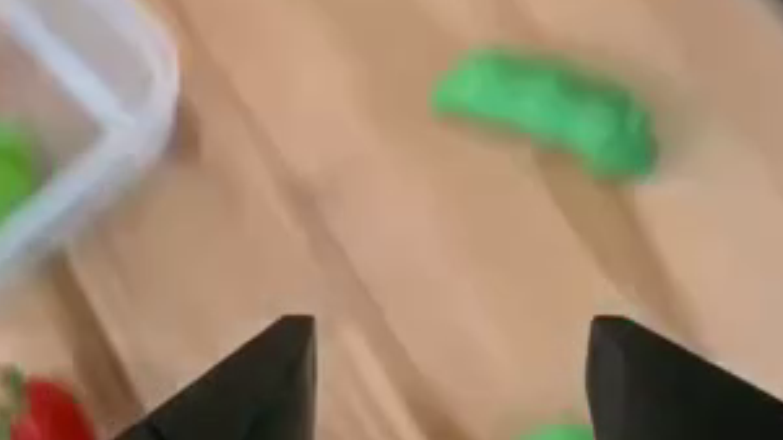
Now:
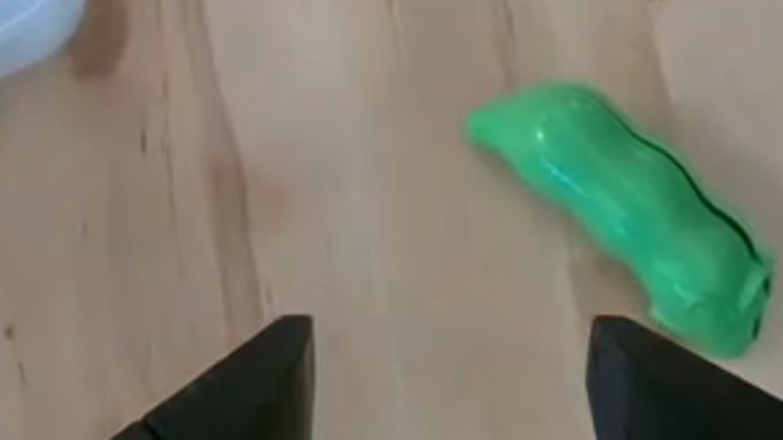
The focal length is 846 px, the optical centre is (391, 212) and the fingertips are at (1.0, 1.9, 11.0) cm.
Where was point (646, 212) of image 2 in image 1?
[554, 100]
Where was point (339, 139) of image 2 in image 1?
[354, 140]
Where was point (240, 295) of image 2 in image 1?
[332, 262]
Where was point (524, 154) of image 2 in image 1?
[471, 100]
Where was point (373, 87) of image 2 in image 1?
[363, 102]
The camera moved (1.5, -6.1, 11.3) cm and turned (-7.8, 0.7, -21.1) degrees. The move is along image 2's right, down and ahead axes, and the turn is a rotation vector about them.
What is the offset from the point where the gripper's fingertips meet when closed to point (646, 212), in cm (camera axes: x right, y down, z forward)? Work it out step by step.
In image 1: (554, 100)
Lens distortion: small
Without the rotation = (554, 100) rotated by (7.8, -0.7, 21.1) degrees = (598, 50)
Parallax in y = 50 - 212 = -162 px
Pixels from centre = 50 - 212 = -162 px
Depth = (focal length × move down - pixels from centre × move ahead) / parallax = (846 × (-6.1) - (-162) × 11.3) / (-162) = (-5160.6 - (-1830.6)) / (-162) = -3330 / (-162) = 20.6 cm
Right of the camera = (x - centre x) × depth / focal length = (646 - 391) × 20.6 / 846 = 6.2 cm
Down from the camera = (y - centre y) × depth / focal length = (212 - 212) × 20.6 / 846 = 0.0 cm
Offset = (right, down, depth) - fingertips = (6.2, 0.0, 20.6) - (1.0, 1.9, 11.0) = (5.2, -1.9, 9.6) cm
Would closing now pinch that exact spot? no
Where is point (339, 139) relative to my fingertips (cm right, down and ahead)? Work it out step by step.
In image 1: (354, 140)
Lens distortion: small
Without the rotation = (354, 140) rotated by (7.8, -0.7, 21.1) degrees = (393, 14)
Parallax in y = 14 - 139 = -125 px
Pixels from centre = 14 - 212 = -198 px
Depth = (focal length × move down - pixels from centre × move ahead) / parallax = (846 × (-6.1) - (-198) × 11.3) / (-125) = (-5160.6 - (-2237.4)) / (-125) = -2923.2 / (-125) = 23.4 cm
Right of the camera = (x - centre x) × depth / focal length = (339 - 391) × 23.4 / 846 = -1.4 cm
Down from the camera = (y - centre y) × depth / focal length = (139 - 212) × 23.4 / 846 = -2.0 cm
Offset = (right, down, depth) - fingertips = (-1.4, -2.0, 23.4) - (1.0, 1.9, 11.0) = (-2.4, -3.9, 12.4) cm
Would closing now pinch that exact spot? no
